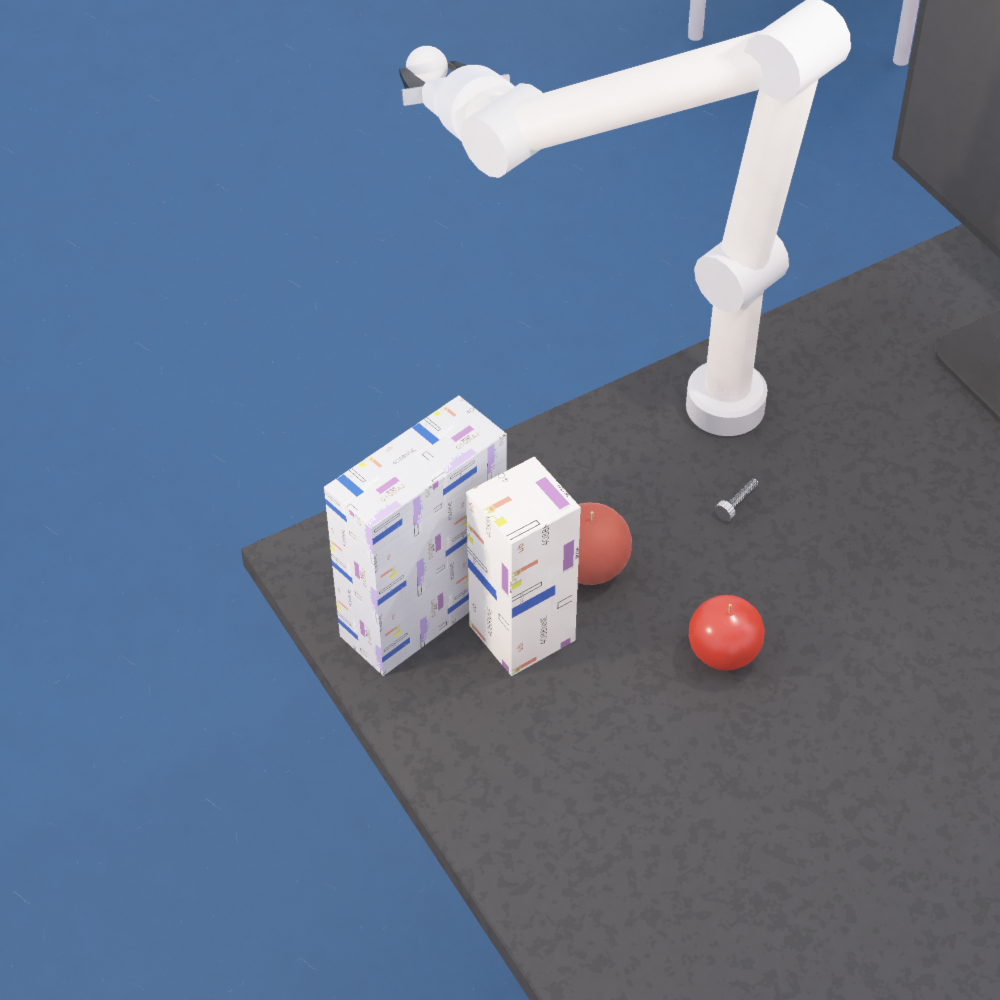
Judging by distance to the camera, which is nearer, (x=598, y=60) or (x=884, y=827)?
(x=884, y=827)

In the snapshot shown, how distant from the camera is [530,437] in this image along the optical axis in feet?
6.827

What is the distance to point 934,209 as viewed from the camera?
360.1cm

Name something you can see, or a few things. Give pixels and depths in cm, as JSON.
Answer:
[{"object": "ball", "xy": [427, 63], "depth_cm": 212.5}]

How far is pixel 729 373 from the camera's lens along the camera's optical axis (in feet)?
6.661

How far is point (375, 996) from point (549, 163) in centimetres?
160.3

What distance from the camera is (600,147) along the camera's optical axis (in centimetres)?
370.7

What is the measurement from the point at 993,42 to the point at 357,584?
2.600ft

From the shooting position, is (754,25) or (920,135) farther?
(754,25)

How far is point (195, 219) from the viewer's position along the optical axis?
3593mm

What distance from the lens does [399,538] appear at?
69.91 inches

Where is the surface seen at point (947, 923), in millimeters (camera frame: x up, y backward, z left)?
(-350, -1737, -370)

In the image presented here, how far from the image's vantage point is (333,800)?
112.39 inches

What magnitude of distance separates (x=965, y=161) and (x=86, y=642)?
1.509 metres

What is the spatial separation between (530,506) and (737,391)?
1.190 feet

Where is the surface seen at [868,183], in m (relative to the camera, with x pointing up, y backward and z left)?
(0.549, -3.644, -0.639)

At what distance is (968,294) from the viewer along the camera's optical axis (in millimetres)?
2206

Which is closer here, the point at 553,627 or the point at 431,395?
the point at 553,627
